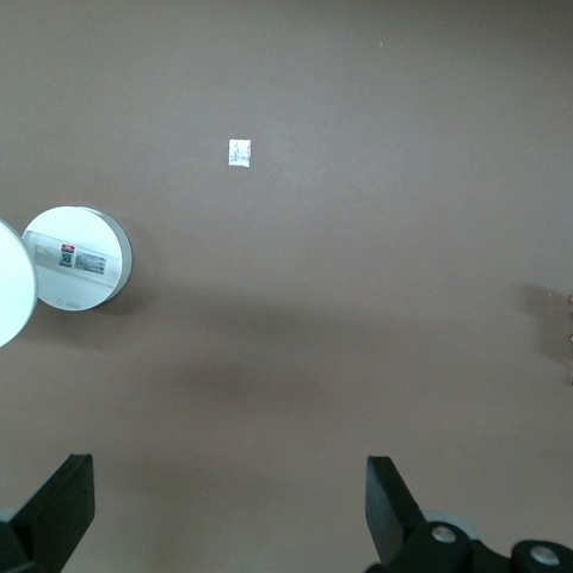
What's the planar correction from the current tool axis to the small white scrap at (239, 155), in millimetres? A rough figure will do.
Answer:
14 mm left, 184 mm up
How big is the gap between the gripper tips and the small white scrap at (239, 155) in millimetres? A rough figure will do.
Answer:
422 mm
